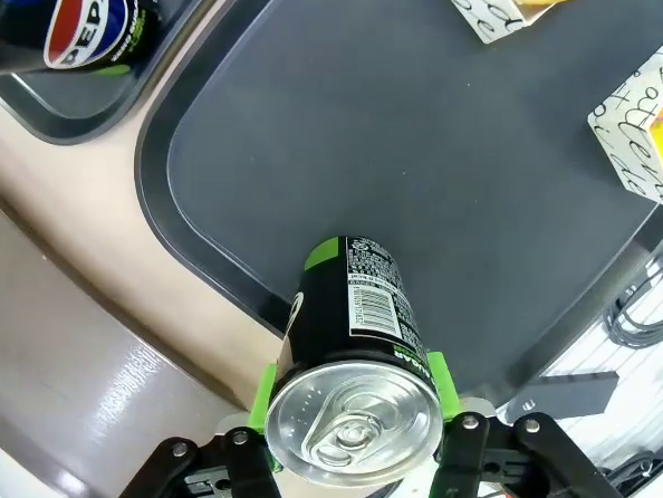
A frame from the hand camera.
distance camera point (83,121)
Measure in mm.
Answer: About 191 mm.
distance camera point (286,376)
Measure in mm.
Answer: About 102 mm.
distance camera point (136,380)
Measure in mm.
Answer: About 253 mm.
distance camera point (85,450)
Measure in mm.
Answer: About 292 mm.
